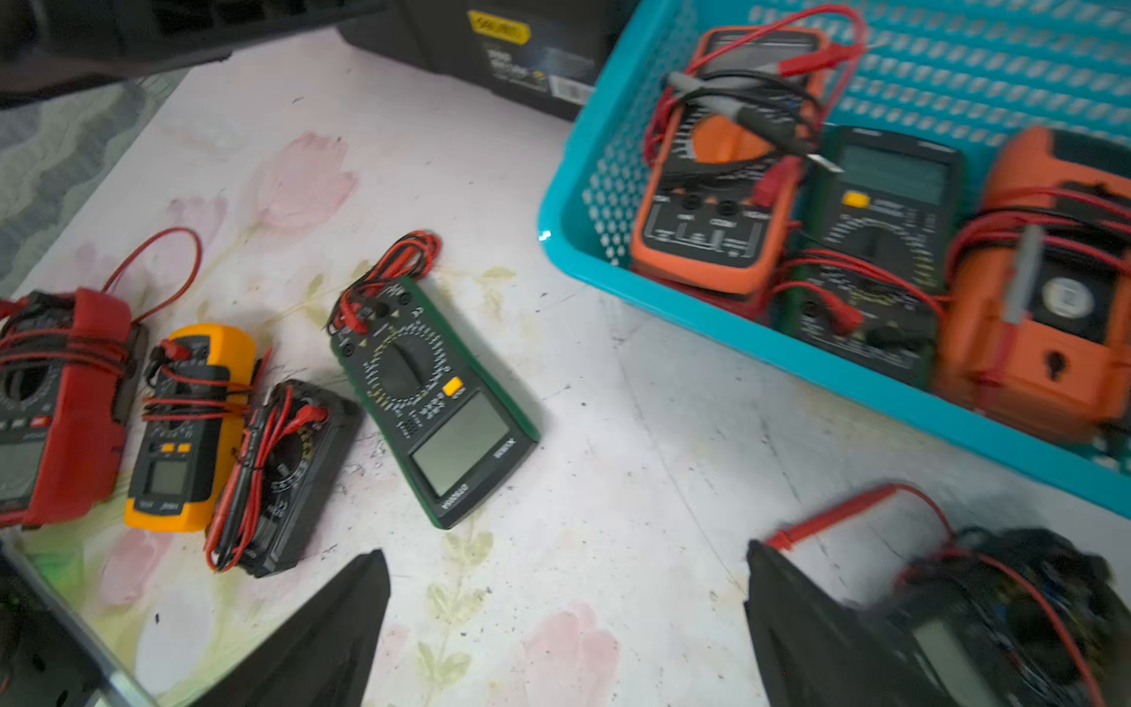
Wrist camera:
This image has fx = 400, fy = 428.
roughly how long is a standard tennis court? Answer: A tennis court is about 23.77 m (78 ft) long.
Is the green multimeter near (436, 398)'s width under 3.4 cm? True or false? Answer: False
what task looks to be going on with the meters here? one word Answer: Sorting
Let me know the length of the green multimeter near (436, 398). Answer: 15.5 cm
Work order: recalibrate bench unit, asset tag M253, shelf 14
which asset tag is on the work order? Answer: The asset tag is M253.
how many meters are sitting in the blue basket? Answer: There are three meters in the basket.
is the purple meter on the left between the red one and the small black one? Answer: That meter is yellow, not purple.
